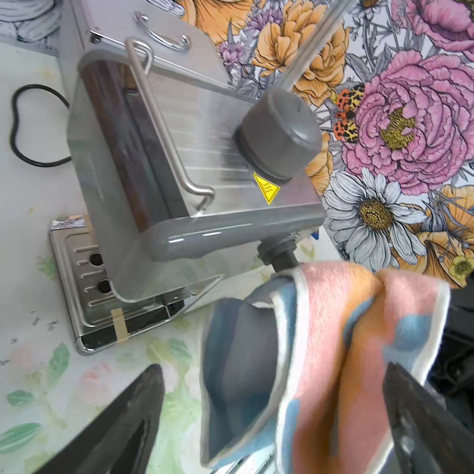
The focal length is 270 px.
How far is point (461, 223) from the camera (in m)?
0.653
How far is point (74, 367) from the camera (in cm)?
30.4
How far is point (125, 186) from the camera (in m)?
0.168
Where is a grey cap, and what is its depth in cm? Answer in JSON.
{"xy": [278, 135], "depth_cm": 23.4}
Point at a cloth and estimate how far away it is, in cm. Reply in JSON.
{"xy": [299, 346], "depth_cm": 13.7}
